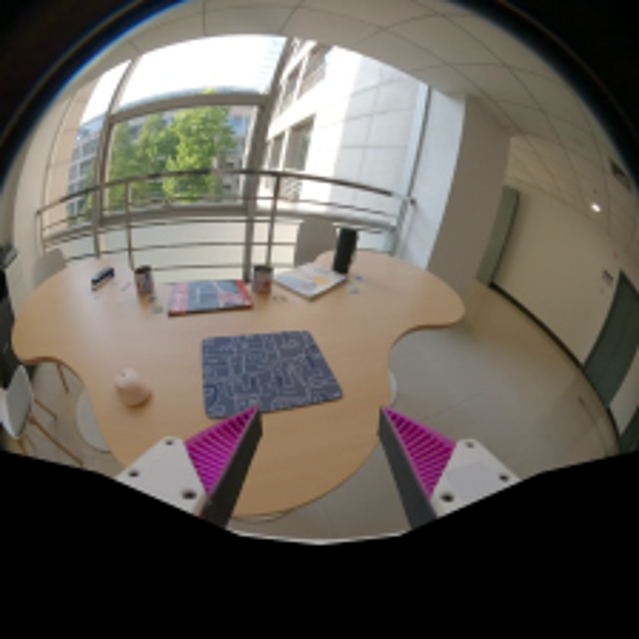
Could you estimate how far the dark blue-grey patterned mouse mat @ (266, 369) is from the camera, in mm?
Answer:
560mm
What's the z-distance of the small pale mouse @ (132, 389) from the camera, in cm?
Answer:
38.4cm
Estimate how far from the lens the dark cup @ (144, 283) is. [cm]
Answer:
69.9cm
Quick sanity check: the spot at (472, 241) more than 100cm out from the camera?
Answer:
Yes
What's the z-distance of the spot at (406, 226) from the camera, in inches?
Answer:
96.1in
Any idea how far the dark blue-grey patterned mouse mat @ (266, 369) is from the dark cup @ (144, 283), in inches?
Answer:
22.0in
